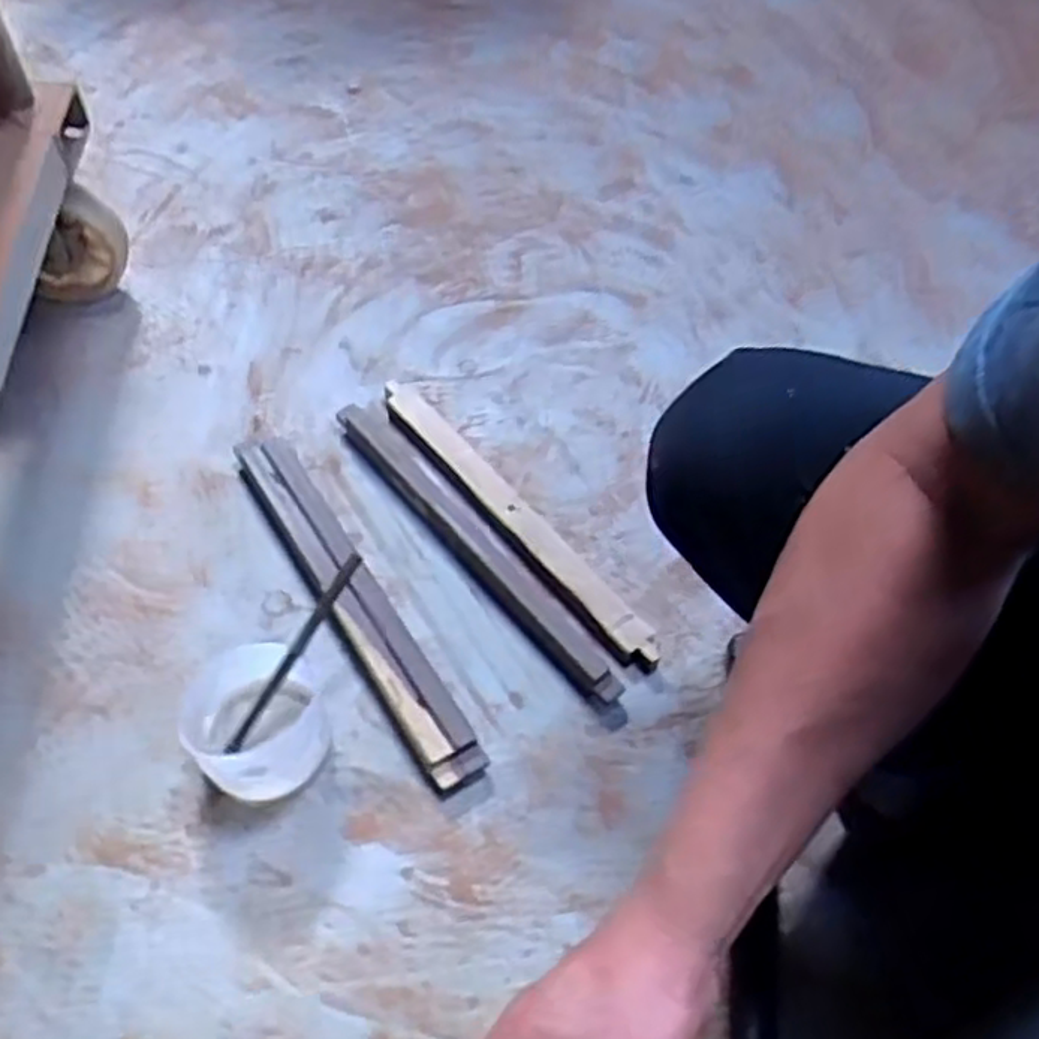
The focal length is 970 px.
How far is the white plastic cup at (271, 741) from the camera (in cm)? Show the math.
Edge pixels: (255, 642), (255, 803)
Real size ≈ 11.6 cm
Size in the image = 803 − 642 = 161 px
Depth = focal length × real size ÷ size in the image = 970 × 11.6 ÷ 161 = 69.9 cm
